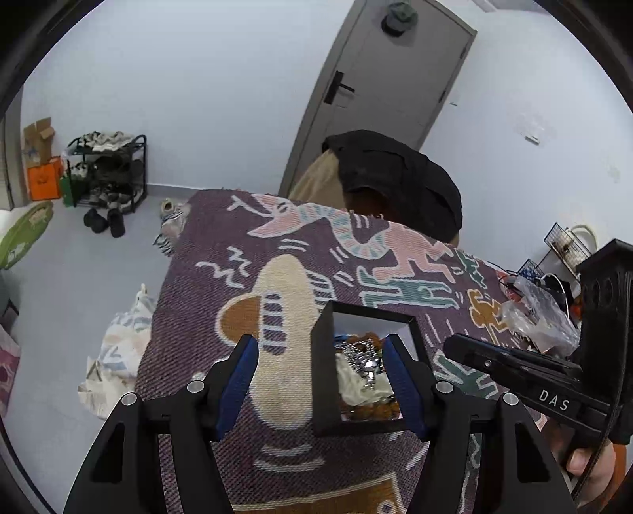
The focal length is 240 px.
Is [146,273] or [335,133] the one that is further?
[335,133]

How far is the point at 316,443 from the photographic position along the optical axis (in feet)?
0.583

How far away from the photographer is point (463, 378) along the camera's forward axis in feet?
0.933

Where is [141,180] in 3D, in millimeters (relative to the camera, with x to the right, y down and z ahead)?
(-1244, -660, 1277)

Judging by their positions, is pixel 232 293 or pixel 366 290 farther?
pixel 366 290

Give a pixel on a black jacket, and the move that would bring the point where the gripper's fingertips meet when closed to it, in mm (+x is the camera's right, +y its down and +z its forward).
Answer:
(400, 177), offset (229, -308, 489)

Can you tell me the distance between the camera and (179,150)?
1285 millimetres

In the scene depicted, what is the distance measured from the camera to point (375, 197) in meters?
0.622

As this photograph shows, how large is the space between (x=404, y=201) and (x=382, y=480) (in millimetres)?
667

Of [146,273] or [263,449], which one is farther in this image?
[146,273]

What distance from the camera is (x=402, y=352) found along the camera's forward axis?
0.329 feet

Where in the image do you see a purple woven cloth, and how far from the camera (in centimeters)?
(205, 300), 24.0 centimeters

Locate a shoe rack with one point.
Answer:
(107,173)

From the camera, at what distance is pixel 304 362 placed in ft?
0.771

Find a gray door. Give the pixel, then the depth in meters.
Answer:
[379,90], 1.217 meters

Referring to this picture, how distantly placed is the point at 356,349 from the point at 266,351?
89mm

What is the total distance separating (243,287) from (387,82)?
164.2cm

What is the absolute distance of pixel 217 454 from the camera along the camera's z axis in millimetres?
142

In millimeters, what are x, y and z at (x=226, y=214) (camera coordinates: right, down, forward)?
(-141, -93, 349)

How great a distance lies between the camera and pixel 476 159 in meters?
1.074

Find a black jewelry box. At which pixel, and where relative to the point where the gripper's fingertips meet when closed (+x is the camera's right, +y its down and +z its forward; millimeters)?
(325,375), offset (6, 48, 59)

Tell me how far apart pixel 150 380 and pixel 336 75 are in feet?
5.387
